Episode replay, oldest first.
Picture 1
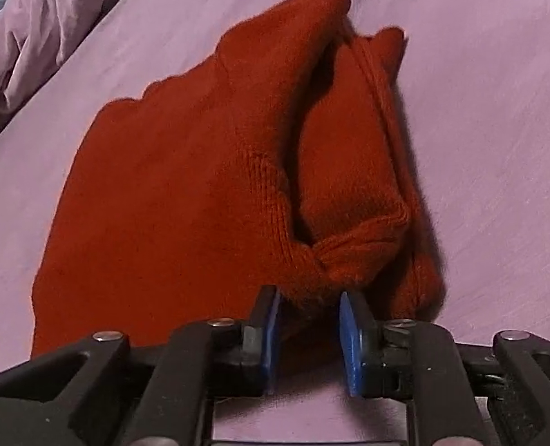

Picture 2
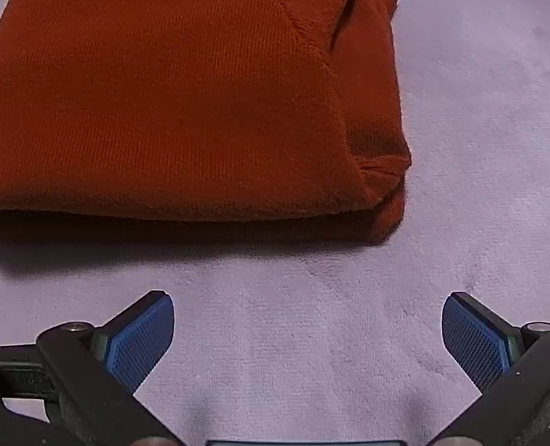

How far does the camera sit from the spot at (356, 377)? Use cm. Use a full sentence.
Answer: In this image, the depth of the spot at (356, 377) is roughly 21.3 centimetres.
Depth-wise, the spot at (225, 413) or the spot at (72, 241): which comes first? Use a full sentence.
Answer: Between the spot at (72, 241) and the spot at (225, 413), the nearer to the camera turns out to be the spot at (225, 413).
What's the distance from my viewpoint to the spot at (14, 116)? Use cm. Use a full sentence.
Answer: The image puts the spot at (14, 116) at a depth of 22.4 centimetres.
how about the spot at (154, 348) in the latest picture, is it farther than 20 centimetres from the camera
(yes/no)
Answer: No.
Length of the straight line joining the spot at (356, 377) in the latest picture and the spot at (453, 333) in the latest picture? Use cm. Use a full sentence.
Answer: The straight-line distance between the spot at (356, 377) in the latest picture and the spot at (453, 333) in the latest picture is 9.4 centimetres.
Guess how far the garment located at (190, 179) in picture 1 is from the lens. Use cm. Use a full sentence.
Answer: Seen from the camera, the garment located at (190, 179) in picture 1 lies at a depth of 22.8 centimetres.
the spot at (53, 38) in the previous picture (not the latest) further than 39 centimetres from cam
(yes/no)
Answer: Yes.
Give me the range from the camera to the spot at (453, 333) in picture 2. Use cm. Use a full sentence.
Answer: The spot at (453, 333) in picture 2 sits 12.8 centimetres from the camera.
